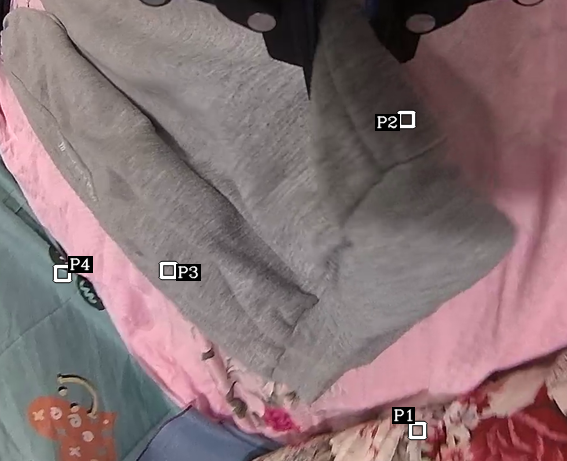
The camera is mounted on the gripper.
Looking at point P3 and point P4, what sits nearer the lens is point P3.
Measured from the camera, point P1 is 191mm away.
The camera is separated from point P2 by 95mm.
